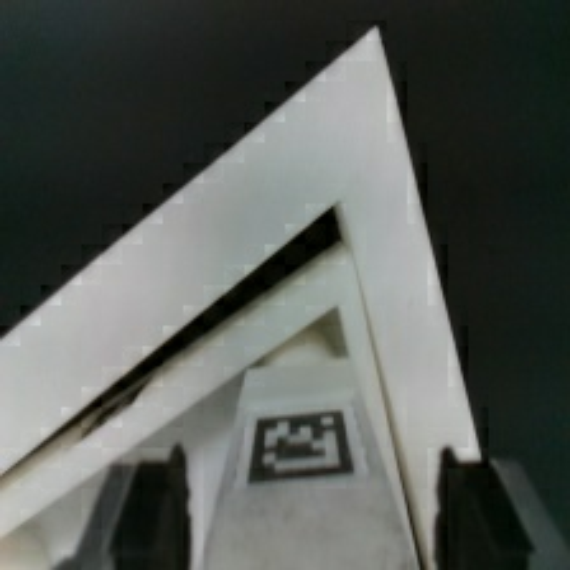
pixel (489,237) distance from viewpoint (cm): 14
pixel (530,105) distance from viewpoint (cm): 14
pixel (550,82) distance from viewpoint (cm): 14
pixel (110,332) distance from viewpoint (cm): 12
